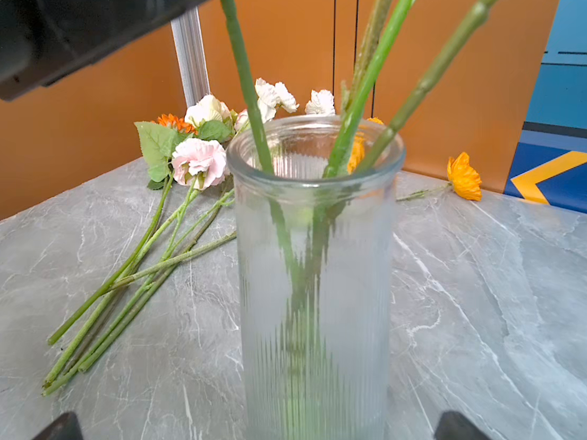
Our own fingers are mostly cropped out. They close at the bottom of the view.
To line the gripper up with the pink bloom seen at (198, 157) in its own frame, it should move 3 in to the left and 2 in down.
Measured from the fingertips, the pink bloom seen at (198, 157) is 17 in away.
